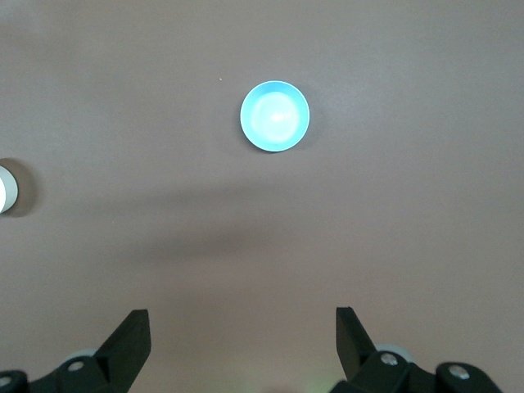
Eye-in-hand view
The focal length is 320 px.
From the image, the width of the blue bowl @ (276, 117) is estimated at 13 cm.
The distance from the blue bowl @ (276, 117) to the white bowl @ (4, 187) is 53 cm.
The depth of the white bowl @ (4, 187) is 59 cm.
